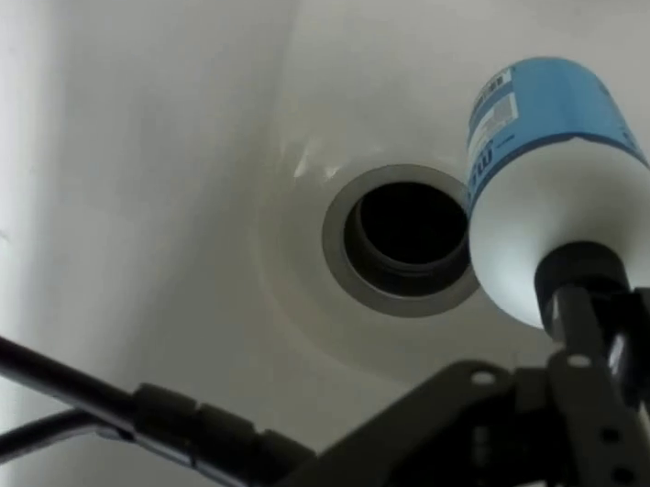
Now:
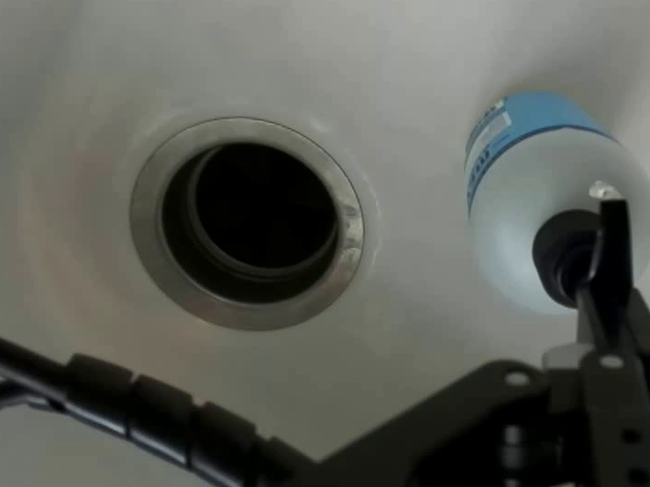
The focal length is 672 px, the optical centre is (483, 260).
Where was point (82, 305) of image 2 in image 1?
[298, 309]
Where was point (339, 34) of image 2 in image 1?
[454, 93]
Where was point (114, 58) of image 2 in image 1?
[297, 137]
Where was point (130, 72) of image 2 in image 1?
[309, 145]
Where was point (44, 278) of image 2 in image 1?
[270, 294]
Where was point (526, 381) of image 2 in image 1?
on the gripper
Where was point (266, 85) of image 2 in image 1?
[404, 139]
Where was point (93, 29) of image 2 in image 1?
[280, 120]
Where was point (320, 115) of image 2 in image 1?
[447, 153]
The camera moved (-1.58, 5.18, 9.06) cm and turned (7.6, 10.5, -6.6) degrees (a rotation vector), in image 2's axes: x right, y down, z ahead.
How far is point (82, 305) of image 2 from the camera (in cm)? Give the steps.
Match in image 1: (298, 309)
Lens distortion: small
Without the rotation = (298, 309) rotated by (-7.6, -10.5, 6.6) degrees = (142, 376)
Disparity in y = 376 - 305 = 71 px
Pixels from centre = 376 - 260 = 116 px
Depth = (focal length * move down - pixels from centre * move ahead) / disparity = (672 * 5.18 - 116 * 9.06) / 71 = (3480.96 - 1050.96) / 71 = 2430 / 71 = 34.2 cm
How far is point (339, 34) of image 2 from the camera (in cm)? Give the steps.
Match in image 1: (454, 93)
Lens distortion: small
Without the rotation = (454, 93) rotated by (-7.6, -10.5, 6.6) degrees = (345, 173)
Disparity in y = 173 - 34 = 139 px
Pixels from centre = 173 - 260 = -87 px
Depth = (focal length * move down - pixels from centre * move ahead) / disparity = (672 * 5.18 - (-87) * 9.06) / 139 = (3480.96 - (-788.22)) / 139 = 4269.18 / 139 = 30.7 cm
